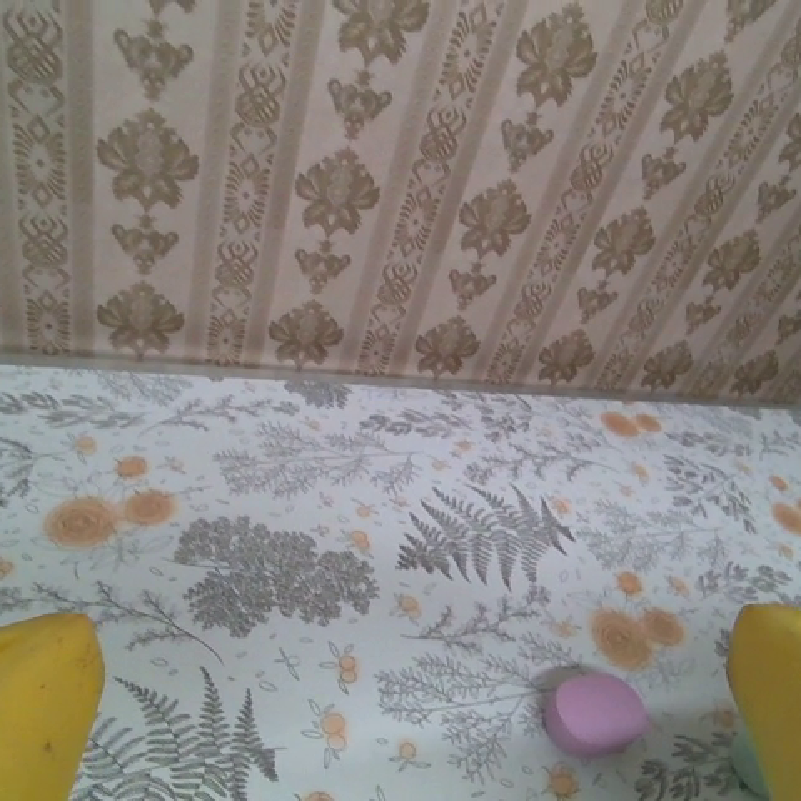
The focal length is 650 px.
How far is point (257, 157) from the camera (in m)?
0.487
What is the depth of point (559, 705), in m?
0.372
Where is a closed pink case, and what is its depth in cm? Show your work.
Position in the image: (596, 716)
Opposite edges: (541, 712), (646, 712)
Apparent size = 646 - 541 = 105 px
Real size ≈ 6.3 cm
Distance from the camera = focal length · real size / apparent size = 650 · 6.3 / 105 = 39.0 cm
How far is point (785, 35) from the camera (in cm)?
52.6
